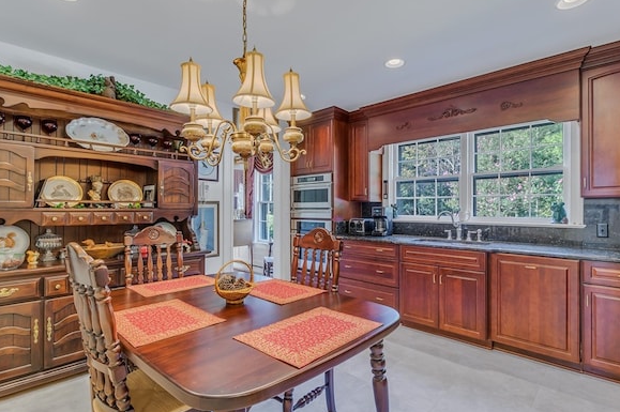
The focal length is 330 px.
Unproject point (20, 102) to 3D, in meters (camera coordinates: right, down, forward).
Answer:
(-2.10, -0.75, 2.46)

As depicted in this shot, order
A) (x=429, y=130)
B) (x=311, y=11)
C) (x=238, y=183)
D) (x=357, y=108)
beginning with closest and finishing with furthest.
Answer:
1. (x=311, y=11)
2. (x=429, y=130)
3. (x=357, y=108)
4. (x=238, y=183)

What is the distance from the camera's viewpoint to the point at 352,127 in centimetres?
433

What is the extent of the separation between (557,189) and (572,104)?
854 millimetres

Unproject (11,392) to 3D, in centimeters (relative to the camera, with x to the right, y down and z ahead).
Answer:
(-201, 126, 227)

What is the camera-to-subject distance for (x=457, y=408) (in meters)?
2.06

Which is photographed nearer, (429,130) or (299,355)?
(299,355)

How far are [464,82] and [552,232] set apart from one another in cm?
169

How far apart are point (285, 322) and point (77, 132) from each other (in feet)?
8.66

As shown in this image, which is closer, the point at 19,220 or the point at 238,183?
the point at 19,220

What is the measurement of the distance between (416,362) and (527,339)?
96 cm

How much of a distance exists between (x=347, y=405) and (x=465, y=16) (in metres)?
2.77

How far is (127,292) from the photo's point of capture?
2048mm

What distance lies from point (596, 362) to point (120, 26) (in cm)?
436

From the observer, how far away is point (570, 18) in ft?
7.46

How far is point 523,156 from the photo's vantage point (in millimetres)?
3351

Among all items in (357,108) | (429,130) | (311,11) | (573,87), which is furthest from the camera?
(357,108)

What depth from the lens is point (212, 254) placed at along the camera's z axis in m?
4.03

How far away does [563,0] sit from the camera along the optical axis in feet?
6.78

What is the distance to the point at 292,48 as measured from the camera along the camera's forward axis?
2774 millimetres

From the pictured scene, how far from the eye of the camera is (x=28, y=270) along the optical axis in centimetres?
236

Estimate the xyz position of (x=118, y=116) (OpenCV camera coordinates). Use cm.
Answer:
(-169, -79, 295)

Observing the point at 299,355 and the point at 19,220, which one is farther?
the point at 19,220
